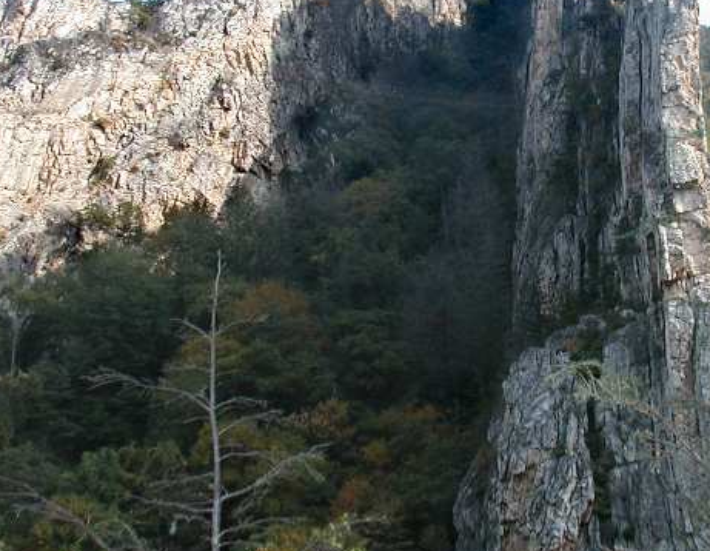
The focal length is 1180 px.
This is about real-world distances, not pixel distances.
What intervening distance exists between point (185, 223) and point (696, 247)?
19057 mm

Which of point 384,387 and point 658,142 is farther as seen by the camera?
point 384,387

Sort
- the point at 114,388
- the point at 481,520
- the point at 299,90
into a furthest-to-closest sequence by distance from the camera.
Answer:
the point at 299,90 → the point at 114,388 → the point at 481,520

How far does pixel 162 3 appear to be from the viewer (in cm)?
4471

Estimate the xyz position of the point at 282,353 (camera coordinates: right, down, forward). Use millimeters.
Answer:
(-1716, 1841, 28149)

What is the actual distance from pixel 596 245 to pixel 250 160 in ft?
58.9

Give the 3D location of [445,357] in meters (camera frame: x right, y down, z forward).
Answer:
(2.15, 1.94, 27.99)

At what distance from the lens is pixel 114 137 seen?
1536 inches

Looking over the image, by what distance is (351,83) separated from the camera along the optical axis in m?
45.4

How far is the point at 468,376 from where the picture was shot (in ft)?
91.4

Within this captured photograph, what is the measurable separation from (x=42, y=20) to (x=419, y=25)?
16466 millimetres

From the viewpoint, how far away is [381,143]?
42233 millimetres

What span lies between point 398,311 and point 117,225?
37.1 feet

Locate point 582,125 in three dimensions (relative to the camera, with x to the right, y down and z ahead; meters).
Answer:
(5.62, -3.70, 28.88)

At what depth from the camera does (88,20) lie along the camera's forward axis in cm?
4179

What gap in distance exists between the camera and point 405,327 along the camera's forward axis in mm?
28644

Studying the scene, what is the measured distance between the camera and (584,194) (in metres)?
26.9

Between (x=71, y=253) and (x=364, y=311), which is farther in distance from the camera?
(x=71, y=253)

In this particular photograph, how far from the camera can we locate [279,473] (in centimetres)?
790

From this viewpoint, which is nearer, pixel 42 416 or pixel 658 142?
pixel 658 142

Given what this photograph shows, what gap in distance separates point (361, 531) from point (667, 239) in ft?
24.6

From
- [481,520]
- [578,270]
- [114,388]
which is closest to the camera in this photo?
[481,520]

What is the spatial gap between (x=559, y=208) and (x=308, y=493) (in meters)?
9.35
